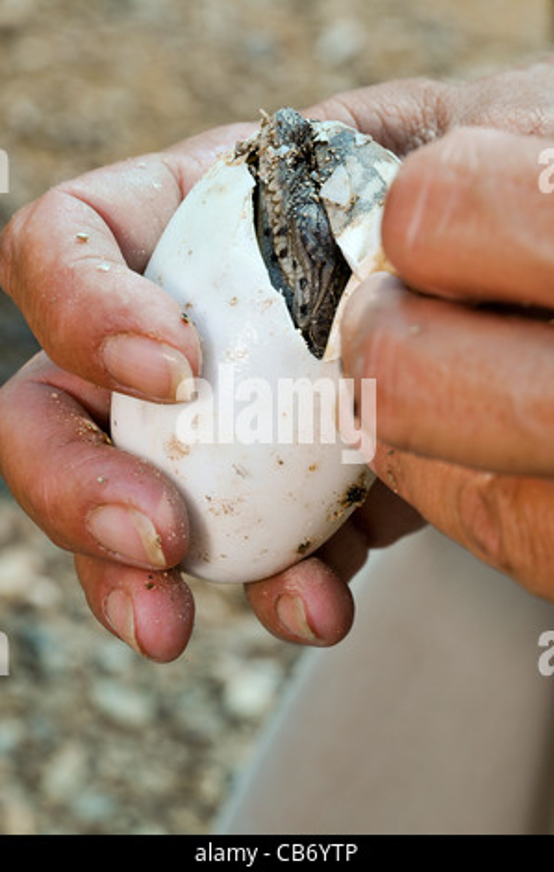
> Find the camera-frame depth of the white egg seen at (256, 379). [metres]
The depth is 0.259 metres.
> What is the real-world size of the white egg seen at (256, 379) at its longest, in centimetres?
Maybe 7.4 centimetres.
